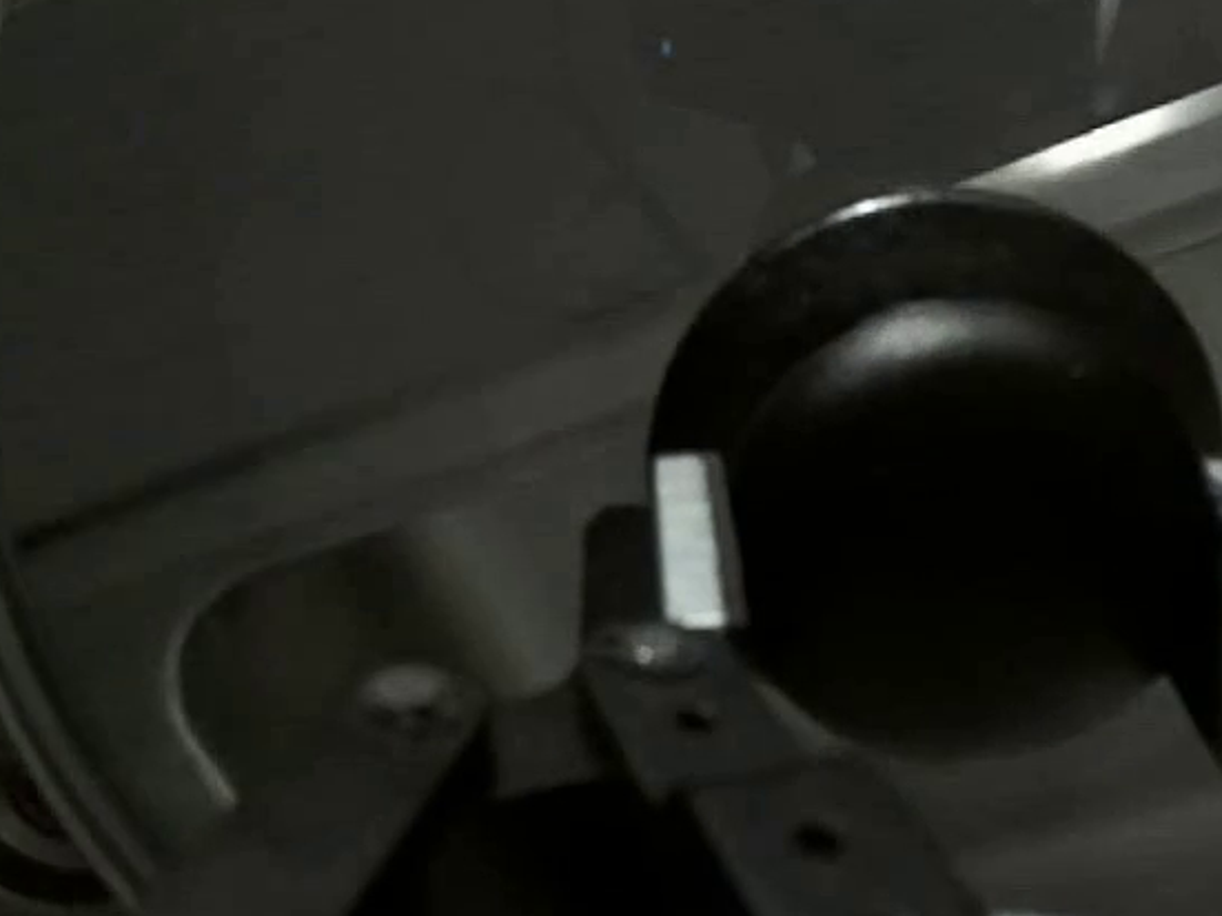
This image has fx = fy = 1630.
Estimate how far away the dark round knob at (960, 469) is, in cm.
16.1
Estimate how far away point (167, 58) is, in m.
0.36
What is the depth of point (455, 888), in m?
0.11
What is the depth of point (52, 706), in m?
0.23
